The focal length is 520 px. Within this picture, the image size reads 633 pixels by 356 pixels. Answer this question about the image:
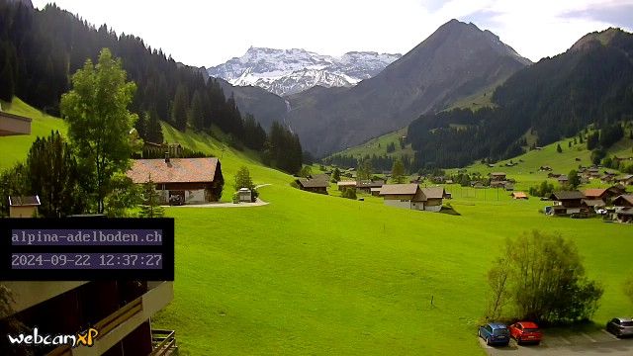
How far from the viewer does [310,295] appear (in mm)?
43969

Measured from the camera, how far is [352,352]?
33.9 metres

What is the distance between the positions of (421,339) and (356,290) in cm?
1057

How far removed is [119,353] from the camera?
73.6 feet

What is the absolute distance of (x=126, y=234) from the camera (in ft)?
38.7

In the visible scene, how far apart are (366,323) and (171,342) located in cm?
1777

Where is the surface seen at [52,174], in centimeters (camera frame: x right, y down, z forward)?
(-1378, -18, 2725)

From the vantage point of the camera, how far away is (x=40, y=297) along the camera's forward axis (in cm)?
1474

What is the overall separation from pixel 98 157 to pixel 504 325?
32.8m

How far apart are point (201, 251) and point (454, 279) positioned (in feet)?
85.2

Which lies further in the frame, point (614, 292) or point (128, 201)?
point (614, 292)

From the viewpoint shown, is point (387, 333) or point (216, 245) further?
point (216, 245)

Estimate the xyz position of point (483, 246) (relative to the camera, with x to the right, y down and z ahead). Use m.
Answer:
(24.40, 10.06, 76.31)

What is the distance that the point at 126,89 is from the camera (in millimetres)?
34125

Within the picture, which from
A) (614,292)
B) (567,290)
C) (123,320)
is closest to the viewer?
(123,320)

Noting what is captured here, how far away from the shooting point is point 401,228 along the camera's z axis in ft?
261

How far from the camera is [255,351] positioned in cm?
3142

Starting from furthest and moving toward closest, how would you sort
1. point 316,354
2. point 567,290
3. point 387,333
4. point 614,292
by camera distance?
point 614,292, point 567,290, point 387,333, point 316,354

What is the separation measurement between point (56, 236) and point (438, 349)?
3108cm

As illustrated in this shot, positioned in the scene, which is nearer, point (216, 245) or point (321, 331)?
point (321, 331)

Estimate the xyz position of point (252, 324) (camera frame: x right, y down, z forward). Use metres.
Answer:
(-4.32, 9.94, 35.28)

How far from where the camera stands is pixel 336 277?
50.5 metres

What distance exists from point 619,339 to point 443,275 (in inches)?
665
